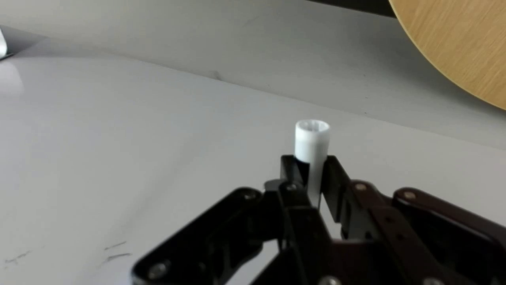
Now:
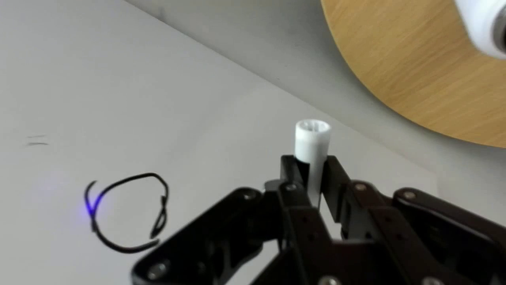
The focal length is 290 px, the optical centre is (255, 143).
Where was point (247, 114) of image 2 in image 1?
[359, 157]
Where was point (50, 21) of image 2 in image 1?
[111, 105]
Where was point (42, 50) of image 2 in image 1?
[108, 136]
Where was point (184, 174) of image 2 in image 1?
hidden
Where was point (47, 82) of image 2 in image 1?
[119, 170]
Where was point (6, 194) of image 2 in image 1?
out of view
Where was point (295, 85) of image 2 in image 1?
[387, 115]
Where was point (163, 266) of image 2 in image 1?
on the gripper
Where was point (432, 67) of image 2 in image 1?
out of view
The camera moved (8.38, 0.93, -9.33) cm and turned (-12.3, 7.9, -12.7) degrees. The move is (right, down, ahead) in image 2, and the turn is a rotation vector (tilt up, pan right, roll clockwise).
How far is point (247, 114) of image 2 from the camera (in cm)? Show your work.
Match in image 1: (359, 157)
Lens distortion: small
Corrected for the turn = (359, 157) rotated by (12.3, -7.9, 12.7) degrees = (318, 113)
Parallax in x = 318 - 247 = 71 px
Pixels from centre = 318 - 255 = 63 px
Depth = (focal length * move right - pixels from centre * move ahead) / parallax = (290 * 8.38 - 63 * (-9.33)) / 71 = (2430.2 - (-587.79)) / 71 = 3017.99 / 71 = 42.5 cm
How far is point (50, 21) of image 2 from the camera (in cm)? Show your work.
Match in image 1: (111, 105)
Lens distortion: small
Corrected for the turn = (111, 105) rotated by (12.3, -7.9, 12.7) degrees = (67, -9)
Parallax in y = -9 - 21 = -30 px
Pixels from centre = -9 - 143 = -152 px
Depth = (focal length * move down - pixels from centre * move ahead) / parallax = (290 * 0.93 - (-152) * (-9.33)) / (-30) = (269.7 - 1418.16) / (-30) = -1148.46 / (-30) = 38.3 cm
